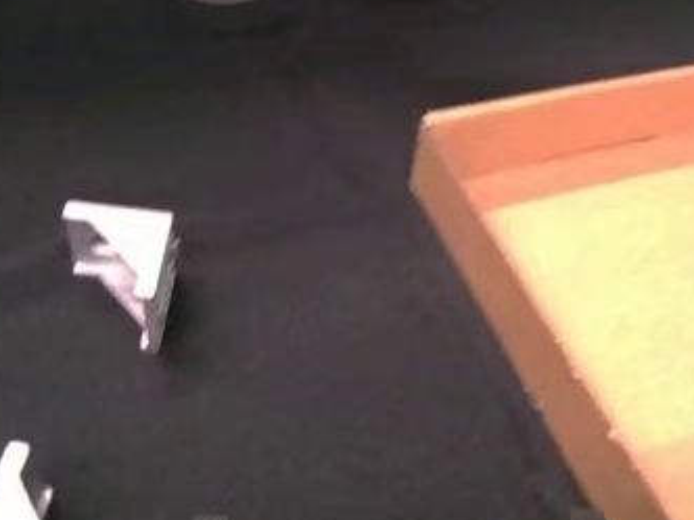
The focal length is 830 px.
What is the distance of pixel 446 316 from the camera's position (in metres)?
0.33

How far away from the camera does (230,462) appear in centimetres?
28.1

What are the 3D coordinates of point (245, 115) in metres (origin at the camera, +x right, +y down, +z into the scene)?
(-0.048, -0.069, 0.390)

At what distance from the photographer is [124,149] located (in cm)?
36.8

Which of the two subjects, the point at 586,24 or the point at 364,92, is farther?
the point at 586,24

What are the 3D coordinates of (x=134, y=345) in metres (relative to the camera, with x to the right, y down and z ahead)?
(-0.079, 0.032, 0.305)

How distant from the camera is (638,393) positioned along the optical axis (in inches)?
12.40

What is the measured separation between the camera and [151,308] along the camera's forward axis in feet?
0.93

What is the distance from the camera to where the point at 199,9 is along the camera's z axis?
17.24 inches

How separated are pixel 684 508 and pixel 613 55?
262mm

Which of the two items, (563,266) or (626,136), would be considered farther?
(626,136)

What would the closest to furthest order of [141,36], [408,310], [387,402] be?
[387,402], [408,310], [141,36]

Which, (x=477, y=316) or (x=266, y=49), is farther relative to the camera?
(x=266, y=49)

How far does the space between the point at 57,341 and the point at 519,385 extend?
0.568 ft

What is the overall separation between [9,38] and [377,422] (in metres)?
0.27

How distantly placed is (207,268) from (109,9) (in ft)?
0.59

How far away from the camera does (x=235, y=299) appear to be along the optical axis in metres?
0.32

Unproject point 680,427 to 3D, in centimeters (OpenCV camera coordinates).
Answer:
(12.4, 6.2, 30.7)

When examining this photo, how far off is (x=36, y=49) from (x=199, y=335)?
0.19m

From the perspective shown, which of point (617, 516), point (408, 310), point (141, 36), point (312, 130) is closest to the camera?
point (617, 516)

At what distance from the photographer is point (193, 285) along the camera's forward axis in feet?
1.07

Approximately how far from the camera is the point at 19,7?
1.387 ft

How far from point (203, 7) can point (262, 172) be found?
0.13 meters
